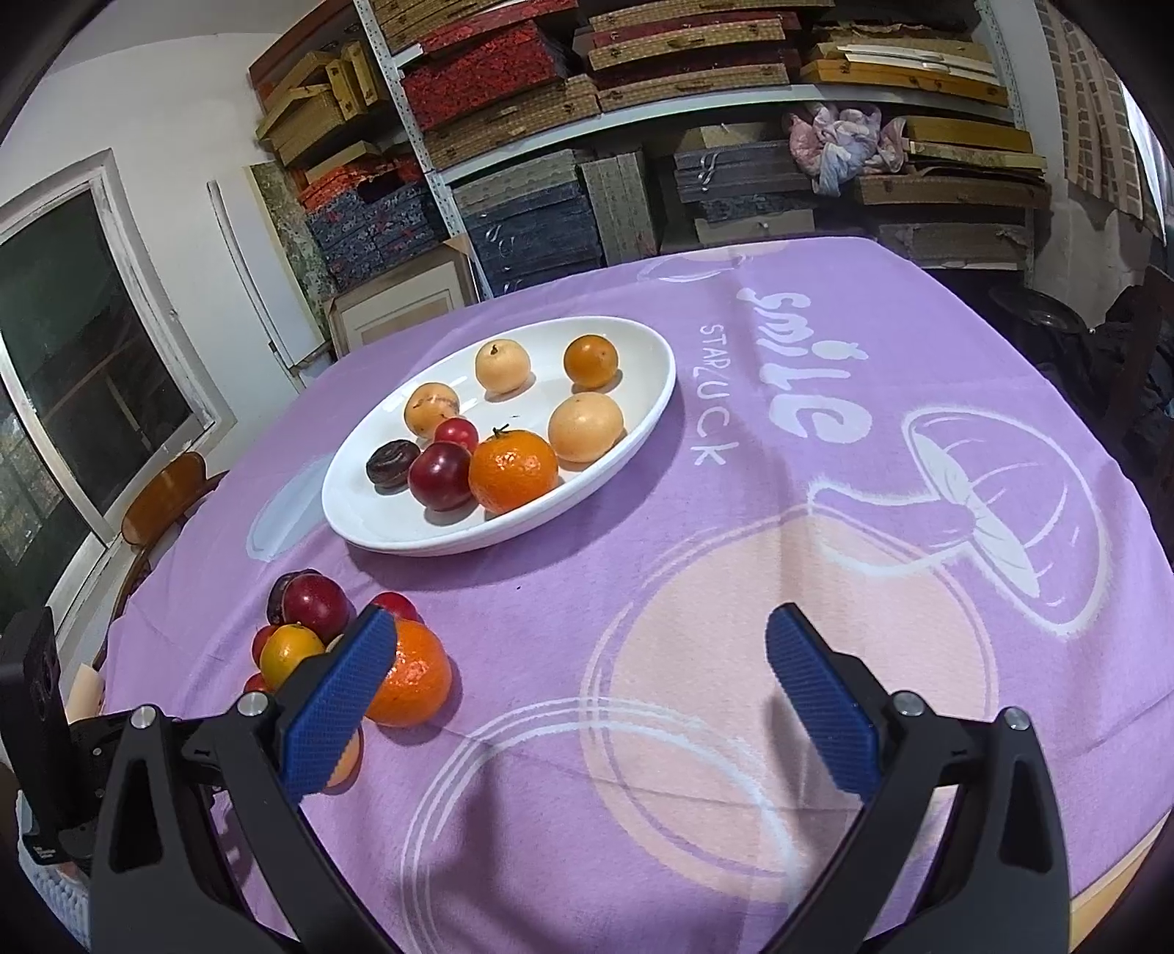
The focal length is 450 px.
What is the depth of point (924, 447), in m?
0.194
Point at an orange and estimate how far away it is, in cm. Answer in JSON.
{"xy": [515, 465], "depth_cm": 21.9}
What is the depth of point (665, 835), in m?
0.112
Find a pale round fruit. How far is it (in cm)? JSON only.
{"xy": [503, 362], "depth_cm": 33.8}
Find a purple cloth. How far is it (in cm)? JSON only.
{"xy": [617, 780], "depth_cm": 13.2}
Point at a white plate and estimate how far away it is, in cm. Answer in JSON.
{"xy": [368, 518], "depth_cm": 27.4}
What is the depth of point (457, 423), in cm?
29.0
